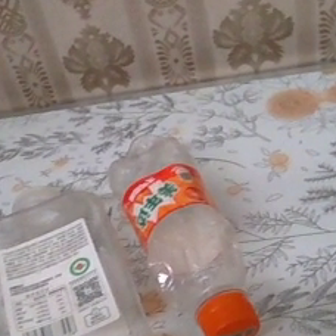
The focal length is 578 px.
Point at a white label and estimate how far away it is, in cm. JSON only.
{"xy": [63, 310], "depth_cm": 31.6}
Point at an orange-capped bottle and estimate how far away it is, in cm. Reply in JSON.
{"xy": [181, 236], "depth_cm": 32.4}
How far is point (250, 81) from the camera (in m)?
0.496
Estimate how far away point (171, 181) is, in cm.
35.1
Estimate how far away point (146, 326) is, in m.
0.298
